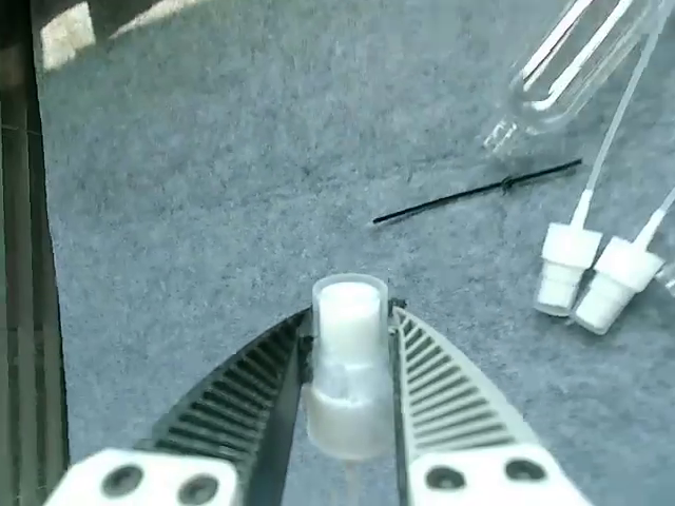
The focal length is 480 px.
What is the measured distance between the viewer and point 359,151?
0.282 metres

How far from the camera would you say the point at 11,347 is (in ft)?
1.337

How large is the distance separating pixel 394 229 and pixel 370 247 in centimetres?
1.9

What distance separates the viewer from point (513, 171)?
244 millimetres

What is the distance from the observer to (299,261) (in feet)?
0.998

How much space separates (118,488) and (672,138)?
0.806ft

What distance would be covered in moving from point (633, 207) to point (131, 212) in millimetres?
332

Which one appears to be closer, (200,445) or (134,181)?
(200,445)

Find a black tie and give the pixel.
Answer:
(473, 193)

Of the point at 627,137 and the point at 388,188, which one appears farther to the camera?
the point at 388,188

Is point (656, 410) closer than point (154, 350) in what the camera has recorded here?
Yes

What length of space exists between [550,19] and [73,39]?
362mm

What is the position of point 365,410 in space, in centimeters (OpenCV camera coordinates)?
(0.8, 4.2, 12.7)

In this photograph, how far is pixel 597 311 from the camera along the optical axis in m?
0.216

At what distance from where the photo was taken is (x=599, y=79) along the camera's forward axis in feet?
0.734

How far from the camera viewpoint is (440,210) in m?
0.262

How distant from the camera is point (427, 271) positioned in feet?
0.874

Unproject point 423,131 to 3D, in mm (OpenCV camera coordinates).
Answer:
(48, -67, 263)
